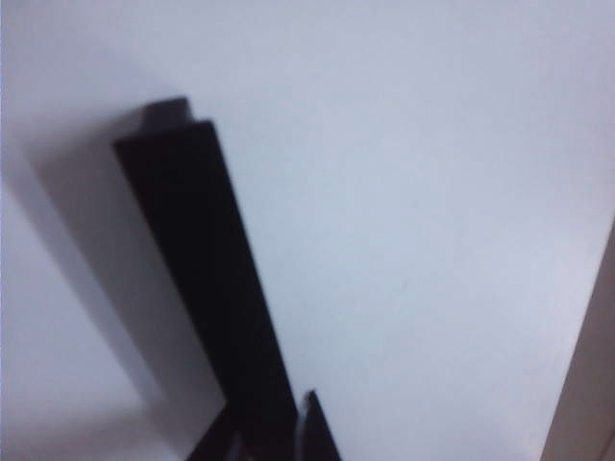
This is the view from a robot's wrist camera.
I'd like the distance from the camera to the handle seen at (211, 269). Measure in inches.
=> I'd say 2.7 in.
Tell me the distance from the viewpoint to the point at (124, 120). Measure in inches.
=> The depth is 2.7 in.
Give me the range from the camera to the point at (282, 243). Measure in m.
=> The camera is 0.087 m from the point at (282, 243).
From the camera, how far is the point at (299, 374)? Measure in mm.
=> About 108 mm from the camera.
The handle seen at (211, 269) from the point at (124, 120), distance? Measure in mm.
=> Looks like 27 mm.
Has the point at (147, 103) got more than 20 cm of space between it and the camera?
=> No
